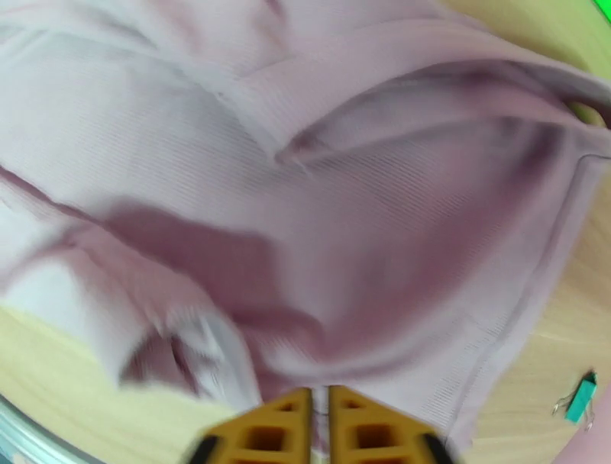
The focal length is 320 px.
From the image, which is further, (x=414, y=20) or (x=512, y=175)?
(x=512, y=175)

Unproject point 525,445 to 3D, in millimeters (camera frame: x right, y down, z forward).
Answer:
(202, 199, 207)

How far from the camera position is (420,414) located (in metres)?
0.161

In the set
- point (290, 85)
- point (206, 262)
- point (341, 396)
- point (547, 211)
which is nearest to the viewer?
point (341, 396)

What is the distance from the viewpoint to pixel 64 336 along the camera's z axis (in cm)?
11.9

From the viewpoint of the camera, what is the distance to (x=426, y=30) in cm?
10.9

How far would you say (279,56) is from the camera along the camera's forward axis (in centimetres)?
10.5

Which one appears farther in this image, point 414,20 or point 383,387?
point 383,387

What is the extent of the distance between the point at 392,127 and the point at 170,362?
0.135m

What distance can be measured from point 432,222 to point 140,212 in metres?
0.122

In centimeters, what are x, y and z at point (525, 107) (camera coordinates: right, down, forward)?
(10.5, -6.7, 12.5)

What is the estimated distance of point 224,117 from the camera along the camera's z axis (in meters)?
0.111

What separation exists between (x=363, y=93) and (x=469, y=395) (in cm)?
17.8

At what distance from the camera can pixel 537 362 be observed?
0.565ft

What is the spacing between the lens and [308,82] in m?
0.103

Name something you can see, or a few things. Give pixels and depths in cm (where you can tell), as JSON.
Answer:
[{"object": "teal clip", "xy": [583, 397]}, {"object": "garment", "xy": [343, 190], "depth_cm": 12.4}]

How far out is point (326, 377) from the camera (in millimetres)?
143

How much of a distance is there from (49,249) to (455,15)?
219 millimetres
